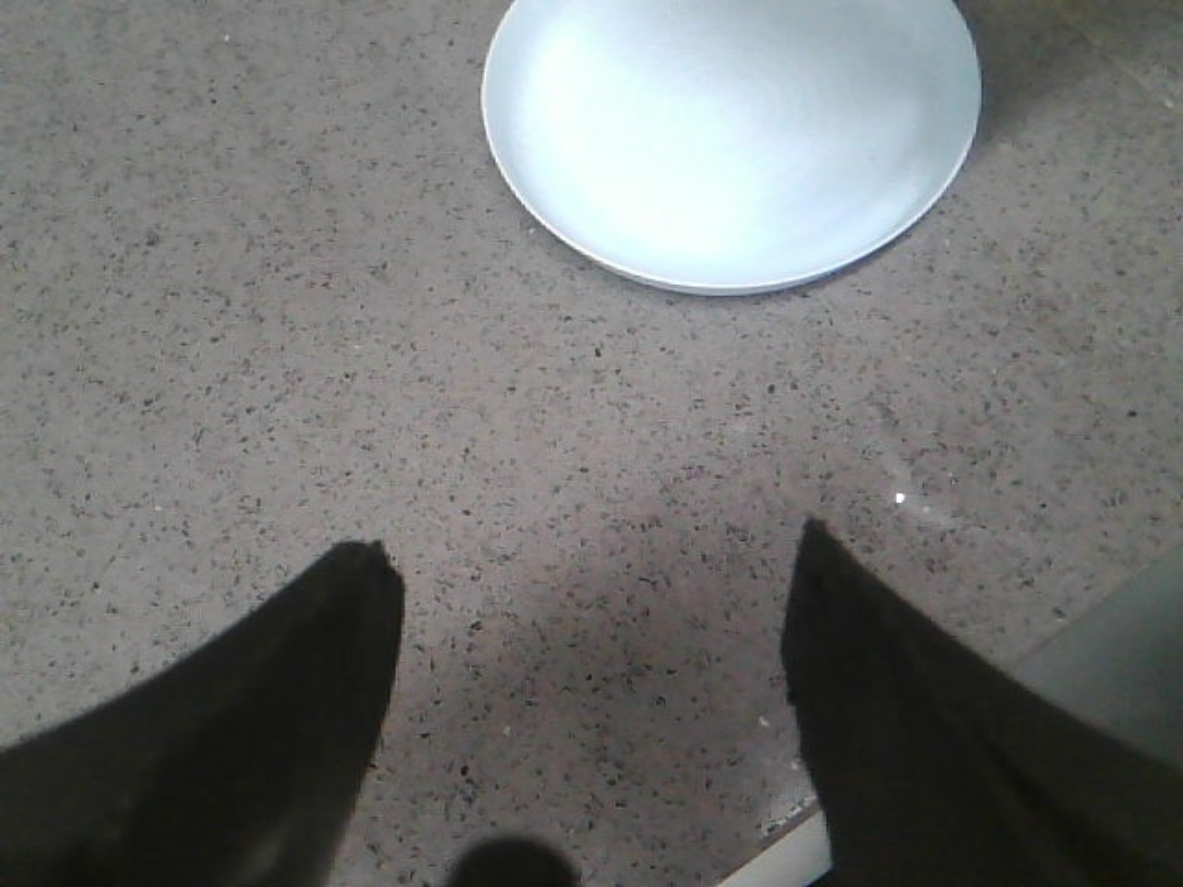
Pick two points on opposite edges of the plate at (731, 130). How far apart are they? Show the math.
Physical size ≈ 17.3 cm
Edge pixels: (490, 147), (969, 147)
Apparent size = 969 - 490 = 479 px
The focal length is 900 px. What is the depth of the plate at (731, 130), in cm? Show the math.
Depth = focal length × physical size / apparent size = 900 × 17.3 / 479 = 32.5 cm
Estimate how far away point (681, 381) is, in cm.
31.5
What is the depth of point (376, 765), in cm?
27.2
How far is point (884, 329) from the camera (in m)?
0.316
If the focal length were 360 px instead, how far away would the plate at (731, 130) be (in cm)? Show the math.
Depth = focal length × physical size / apparent size = 360 × 17.3 / 479 = 13.0 cm
